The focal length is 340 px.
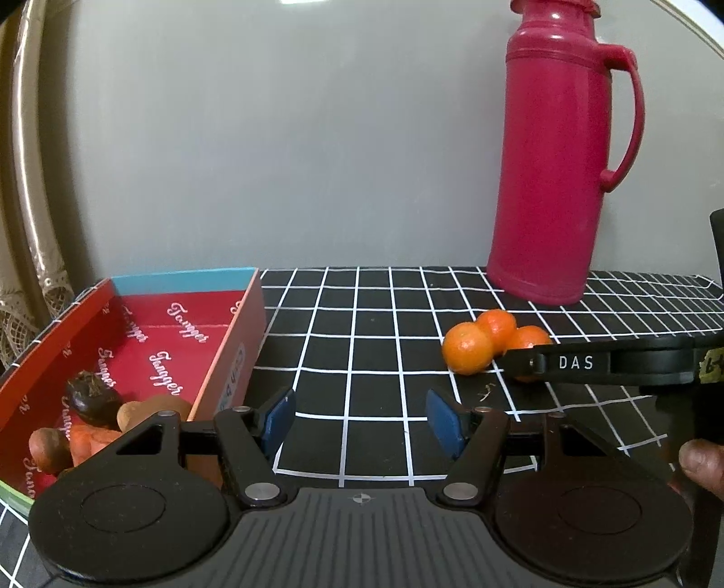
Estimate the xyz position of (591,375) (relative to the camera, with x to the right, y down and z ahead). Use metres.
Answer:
(0.118, 0.032, 0.140)

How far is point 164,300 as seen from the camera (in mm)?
289

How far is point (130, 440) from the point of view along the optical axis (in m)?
0.07

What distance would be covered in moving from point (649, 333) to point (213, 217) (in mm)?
584

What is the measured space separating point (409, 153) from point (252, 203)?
0.713ft

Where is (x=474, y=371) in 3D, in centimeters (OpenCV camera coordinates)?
(8.5, 4.3, 23.8)

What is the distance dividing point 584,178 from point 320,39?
1.140 ft

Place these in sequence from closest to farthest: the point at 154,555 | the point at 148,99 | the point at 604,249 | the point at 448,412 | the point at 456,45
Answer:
the point at 154,555, the point at 448,412, the point at 456,45, the point at 148,99, the point at 604,249

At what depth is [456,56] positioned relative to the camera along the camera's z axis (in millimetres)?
320

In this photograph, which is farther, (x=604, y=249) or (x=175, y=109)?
(x=604, y=249)

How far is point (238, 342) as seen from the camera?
21.6 cm

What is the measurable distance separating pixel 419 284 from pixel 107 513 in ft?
1.20

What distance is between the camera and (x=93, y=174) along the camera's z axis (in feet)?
1.26

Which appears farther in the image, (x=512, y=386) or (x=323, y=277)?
(x=323, y=277)

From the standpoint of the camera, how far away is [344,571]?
41 millimetres

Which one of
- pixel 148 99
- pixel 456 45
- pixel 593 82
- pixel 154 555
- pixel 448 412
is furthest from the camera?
pixel 148 99

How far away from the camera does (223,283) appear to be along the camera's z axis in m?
0.28

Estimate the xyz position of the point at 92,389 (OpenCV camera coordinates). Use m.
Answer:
(-0.181, 0.052, 0.170)

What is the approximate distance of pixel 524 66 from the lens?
246 millimetres

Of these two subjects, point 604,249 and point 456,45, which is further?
point 604,249

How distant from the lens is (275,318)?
32.0 cm

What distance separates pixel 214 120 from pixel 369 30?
0.23 metres

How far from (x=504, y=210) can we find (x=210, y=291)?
1.054 feet
